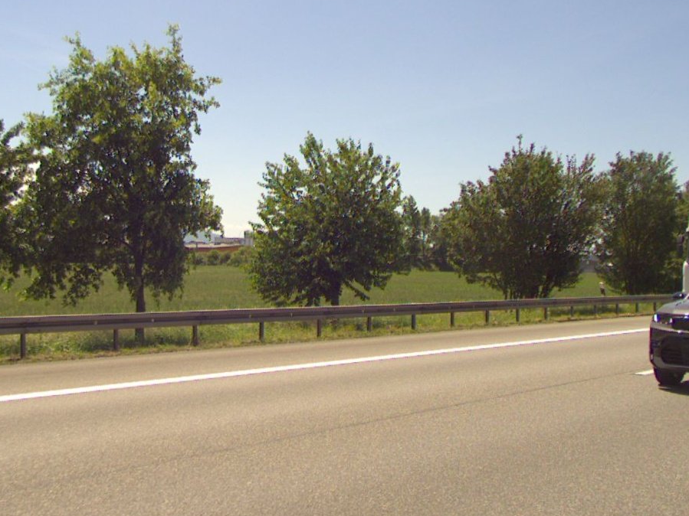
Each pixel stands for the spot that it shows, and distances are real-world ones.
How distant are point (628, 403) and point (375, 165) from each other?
19.4 m

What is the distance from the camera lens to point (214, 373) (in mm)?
11387

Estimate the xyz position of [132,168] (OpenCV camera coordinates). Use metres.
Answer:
(-5.34, -2.21, 18.68)

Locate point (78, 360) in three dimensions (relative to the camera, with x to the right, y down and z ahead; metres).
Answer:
(-4.41, 1.66, 12.14)

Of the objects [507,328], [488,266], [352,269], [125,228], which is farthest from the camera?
[488,266]

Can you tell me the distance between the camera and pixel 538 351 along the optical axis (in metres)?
15.4

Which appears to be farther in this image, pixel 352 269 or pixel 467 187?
pixel 467 187

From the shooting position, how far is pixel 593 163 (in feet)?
123

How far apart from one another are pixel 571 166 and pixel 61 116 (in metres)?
26.8

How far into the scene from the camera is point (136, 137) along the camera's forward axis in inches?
743

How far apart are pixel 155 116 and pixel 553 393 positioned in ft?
41.5

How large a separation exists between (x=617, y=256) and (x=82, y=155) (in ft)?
137

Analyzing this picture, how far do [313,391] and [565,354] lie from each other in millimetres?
6888

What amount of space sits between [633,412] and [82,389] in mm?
6347

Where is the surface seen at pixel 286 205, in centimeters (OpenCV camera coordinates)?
(-201, -172, 2598)

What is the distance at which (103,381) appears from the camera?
388 inches

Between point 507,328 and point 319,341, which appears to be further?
point 507,328

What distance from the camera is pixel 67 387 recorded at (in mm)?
9684

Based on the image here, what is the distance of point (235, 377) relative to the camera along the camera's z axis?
1078cm

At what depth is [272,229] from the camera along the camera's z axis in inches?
1018

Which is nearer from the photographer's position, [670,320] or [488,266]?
[670,320]

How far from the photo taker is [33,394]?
28.2ft

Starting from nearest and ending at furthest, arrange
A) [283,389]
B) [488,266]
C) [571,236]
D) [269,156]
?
[283,389], [269,156], [488,266], [571,236]
